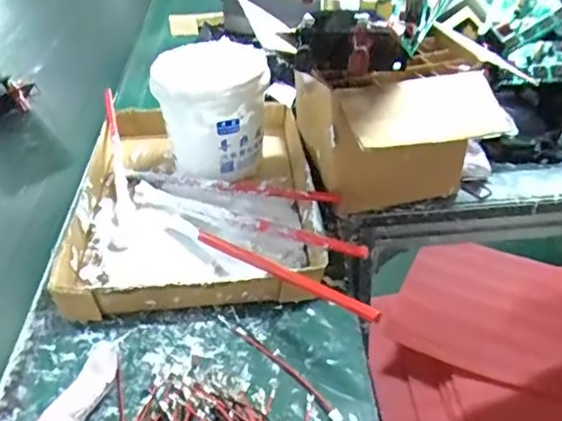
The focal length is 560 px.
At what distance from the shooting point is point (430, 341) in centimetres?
100.6

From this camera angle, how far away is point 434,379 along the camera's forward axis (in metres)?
1.010

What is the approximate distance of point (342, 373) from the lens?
43.4 centimetres

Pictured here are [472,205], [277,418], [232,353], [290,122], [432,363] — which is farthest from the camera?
[432,363]

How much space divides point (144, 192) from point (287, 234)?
0.591 feet

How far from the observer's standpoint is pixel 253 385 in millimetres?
423

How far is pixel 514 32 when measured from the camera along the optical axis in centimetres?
69.1

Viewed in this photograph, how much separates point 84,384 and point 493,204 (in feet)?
1.426

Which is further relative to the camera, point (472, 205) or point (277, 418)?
point (472, 205)

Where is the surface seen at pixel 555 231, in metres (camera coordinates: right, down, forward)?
(0.305, 0.024, 0.616)

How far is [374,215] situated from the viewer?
58.6 cm

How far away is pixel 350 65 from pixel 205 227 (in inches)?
8.90

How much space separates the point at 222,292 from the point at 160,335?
0.063 m

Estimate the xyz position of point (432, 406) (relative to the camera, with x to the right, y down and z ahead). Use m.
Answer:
(0.253, 0.327, 0.929)

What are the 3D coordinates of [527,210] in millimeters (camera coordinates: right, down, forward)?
(263, 0, 593)

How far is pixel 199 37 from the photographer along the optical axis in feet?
2.880

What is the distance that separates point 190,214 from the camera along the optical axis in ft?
1.923

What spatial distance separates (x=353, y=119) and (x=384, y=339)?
0.645 meters

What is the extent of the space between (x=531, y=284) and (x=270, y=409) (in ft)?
2.615

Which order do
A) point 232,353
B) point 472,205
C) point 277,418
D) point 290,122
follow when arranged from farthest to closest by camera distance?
point 290,122 → point 472,205 → point 232,353 → point 277,418

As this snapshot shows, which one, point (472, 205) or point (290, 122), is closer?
point (472, 205)

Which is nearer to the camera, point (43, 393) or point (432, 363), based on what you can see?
point (43, 393)

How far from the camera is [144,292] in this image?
0.471 m
